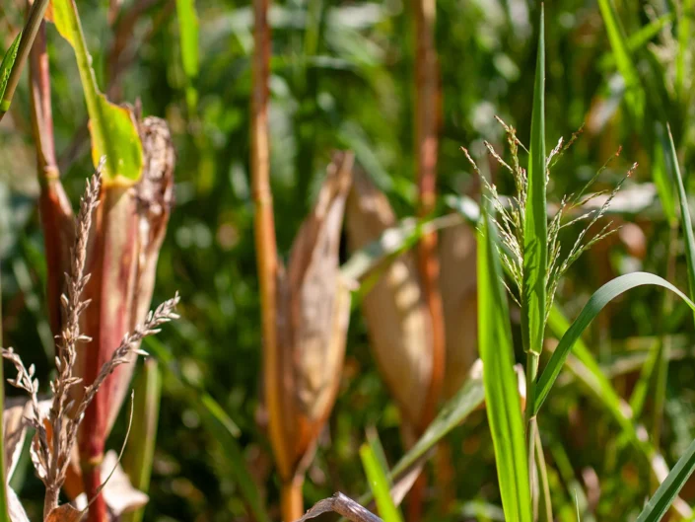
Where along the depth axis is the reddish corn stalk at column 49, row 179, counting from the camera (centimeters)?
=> 72.2
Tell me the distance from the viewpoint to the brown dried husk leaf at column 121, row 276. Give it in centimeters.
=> 74.7
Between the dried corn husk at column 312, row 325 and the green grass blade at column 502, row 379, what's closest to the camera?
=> green grass blade
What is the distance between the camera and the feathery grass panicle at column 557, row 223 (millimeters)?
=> 580
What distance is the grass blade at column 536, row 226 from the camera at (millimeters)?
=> 564
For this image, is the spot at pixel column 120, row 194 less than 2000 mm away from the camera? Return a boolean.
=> True
